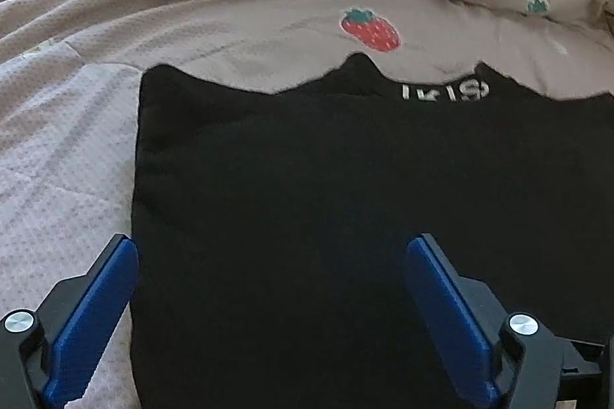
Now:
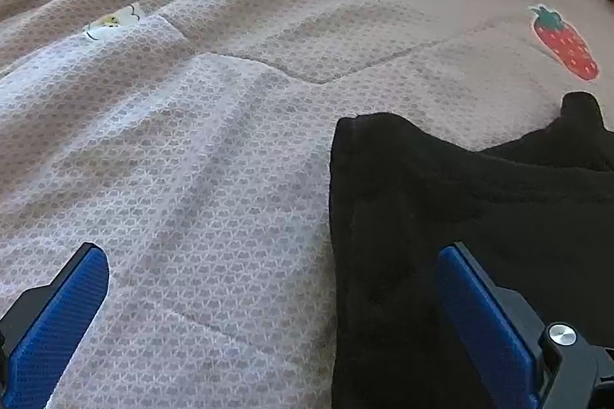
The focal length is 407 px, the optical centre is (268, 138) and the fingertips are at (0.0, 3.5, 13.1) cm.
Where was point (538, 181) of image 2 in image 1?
[292, 104]
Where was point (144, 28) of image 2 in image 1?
[54, 50]
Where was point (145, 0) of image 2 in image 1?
[57, 35]
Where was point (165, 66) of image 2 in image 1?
[67, 71]
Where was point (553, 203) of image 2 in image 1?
[310, 118]
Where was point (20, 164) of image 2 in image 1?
out of view
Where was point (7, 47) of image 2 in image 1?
out of view
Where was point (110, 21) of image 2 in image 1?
[35, 49]
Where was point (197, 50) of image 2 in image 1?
[86, 62]
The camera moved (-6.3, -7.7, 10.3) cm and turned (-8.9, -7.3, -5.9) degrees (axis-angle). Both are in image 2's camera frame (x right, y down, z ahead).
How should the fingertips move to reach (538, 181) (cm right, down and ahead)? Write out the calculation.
In image 1: (292, 104)
Lens distortion: too large to triangulate
Depth by eye: about 15.3 cm
Right of the camera: about 12.2 cm
Down from the camera: about 1.9 cm
Offset = (right, down, depth) - fingertips = (12.2, 1.9, 15.3) - (0.0, 3.5, 13.1) = (12.2, -1.6, 2.2) cm
If I closed now, would that point be between the fingertips? no
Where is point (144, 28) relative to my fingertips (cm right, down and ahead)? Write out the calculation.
In image 1: (54, 50)
Lens distortion: too large to triangulate
Depth by eye: about 18.9 cm
Right of the camera: about -6.1 cm
Down from the camera: about -5.4 cm
Offset = (right, down, depth) - fingertips = (-6.1, -5.4, 18.9) - (0.0, 3.5, 13.1) = (-6.1, -8.9, 5.8) cm
If I closed now, would that point be between the fingertips? no
